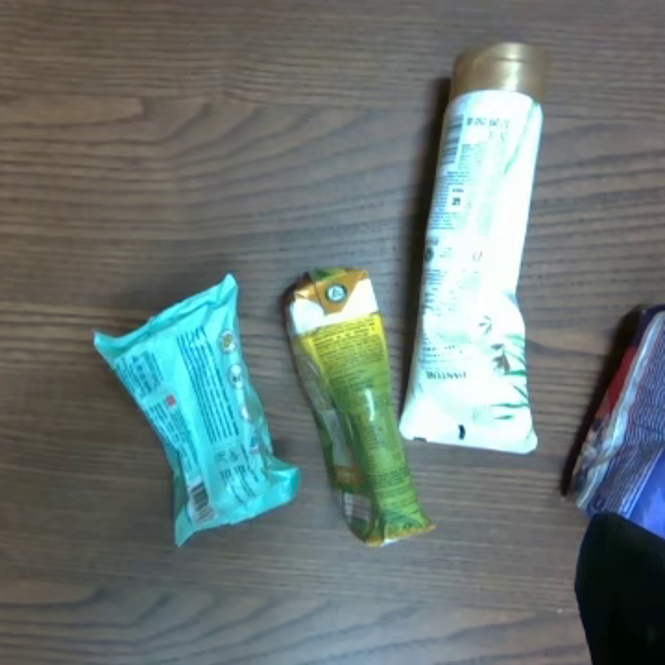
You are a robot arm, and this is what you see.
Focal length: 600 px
(1) Ignoring the half of the frame that the pale green plastic wipes pack is missing from, which half remains to look at, right or left?
Solution: left
(2) Someone directly behind the camera, looking where it looks, wants to face the pale green plastic wipes pack. Should they turn right or left?
Solution: left
